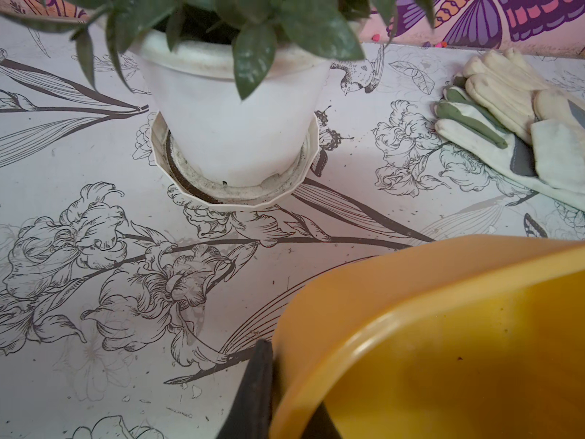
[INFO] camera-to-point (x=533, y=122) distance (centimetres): 28.3
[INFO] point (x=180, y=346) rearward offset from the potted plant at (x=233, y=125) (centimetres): 2.8
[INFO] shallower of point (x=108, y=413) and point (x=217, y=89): point (x=217, y=89)
